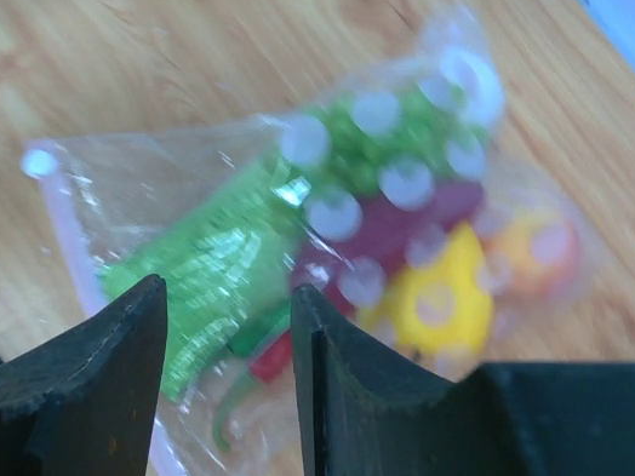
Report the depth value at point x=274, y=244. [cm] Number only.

29.5

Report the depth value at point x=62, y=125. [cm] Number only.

35.3

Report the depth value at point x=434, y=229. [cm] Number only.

27.9

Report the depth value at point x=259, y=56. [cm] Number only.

39.4

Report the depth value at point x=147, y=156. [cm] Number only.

36.4

